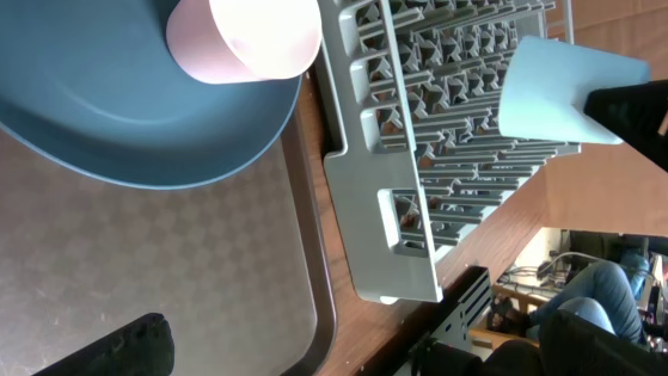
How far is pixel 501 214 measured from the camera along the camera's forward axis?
2.157ft

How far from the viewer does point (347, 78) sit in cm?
32.3

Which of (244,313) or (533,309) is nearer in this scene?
(244,313)

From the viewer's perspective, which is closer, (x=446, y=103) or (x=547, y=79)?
(x=547, y=79)

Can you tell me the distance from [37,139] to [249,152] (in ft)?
0.372

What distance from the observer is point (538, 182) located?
787mm

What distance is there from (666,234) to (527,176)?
0.392 meters

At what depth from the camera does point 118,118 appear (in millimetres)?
250

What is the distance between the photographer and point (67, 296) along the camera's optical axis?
0.234 metres

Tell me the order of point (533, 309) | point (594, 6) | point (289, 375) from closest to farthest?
point (289, 375) < point (594, 6) < point (533, 309)

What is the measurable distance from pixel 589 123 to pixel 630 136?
0.098ft

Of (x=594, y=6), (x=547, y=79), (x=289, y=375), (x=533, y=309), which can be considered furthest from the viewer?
(x=533, y=309)

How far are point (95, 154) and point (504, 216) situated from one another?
628 millimetres

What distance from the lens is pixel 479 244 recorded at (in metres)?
0.606

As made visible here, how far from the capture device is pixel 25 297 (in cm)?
22.1

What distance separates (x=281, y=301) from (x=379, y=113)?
18.4 cm

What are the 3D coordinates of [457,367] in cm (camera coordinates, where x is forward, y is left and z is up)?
(41.2, -13.4, -19.6)

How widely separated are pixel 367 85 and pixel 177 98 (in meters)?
0.146

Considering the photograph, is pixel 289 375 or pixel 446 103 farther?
pixel 446 103

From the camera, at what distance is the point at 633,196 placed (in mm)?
720

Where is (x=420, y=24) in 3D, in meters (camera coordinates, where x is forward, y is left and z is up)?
(0.439, -0.098, 0.186)

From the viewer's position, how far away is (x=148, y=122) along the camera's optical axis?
0.861 feet

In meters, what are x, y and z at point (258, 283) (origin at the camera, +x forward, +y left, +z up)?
(0.324, 0.062, -0.079)
